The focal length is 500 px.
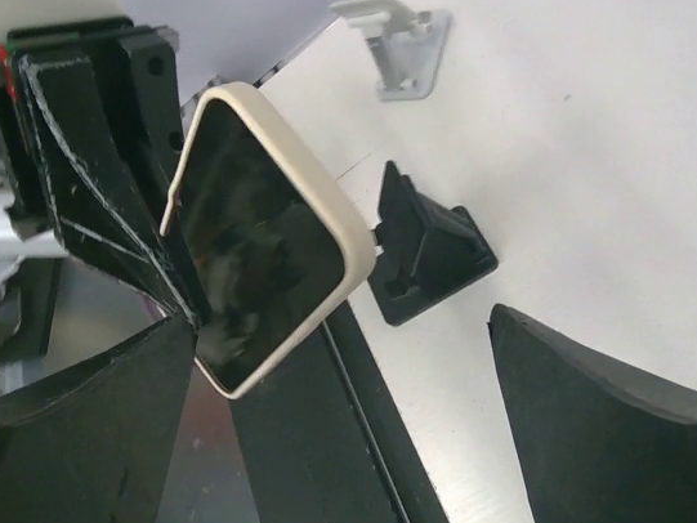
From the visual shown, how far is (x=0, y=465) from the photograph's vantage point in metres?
0.066

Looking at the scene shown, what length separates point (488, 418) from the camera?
1.309 feet

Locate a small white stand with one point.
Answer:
[397, 41]

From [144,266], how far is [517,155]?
1.160 feet

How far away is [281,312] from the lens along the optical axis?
0.174 meters

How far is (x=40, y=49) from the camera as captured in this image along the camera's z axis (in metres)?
0.182

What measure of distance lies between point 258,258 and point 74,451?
3.73 inches

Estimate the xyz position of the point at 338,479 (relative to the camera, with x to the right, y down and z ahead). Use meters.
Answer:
(-0.009, 0.192, 0.440)

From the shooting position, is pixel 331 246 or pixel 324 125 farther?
pixel 324 125

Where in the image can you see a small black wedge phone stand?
[429, 247]

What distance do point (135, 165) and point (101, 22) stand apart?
0.193ft

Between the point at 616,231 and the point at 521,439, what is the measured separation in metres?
0.327

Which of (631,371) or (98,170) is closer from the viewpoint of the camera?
(631,371)

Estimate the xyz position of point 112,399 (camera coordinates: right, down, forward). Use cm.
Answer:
(-4.5, 2.7, 9.6)

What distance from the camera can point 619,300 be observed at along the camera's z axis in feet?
1.246

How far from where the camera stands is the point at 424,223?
0.344m

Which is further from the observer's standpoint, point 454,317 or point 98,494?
point 454,317

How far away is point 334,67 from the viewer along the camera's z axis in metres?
0.611

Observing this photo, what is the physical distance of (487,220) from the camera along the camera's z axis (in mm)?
452
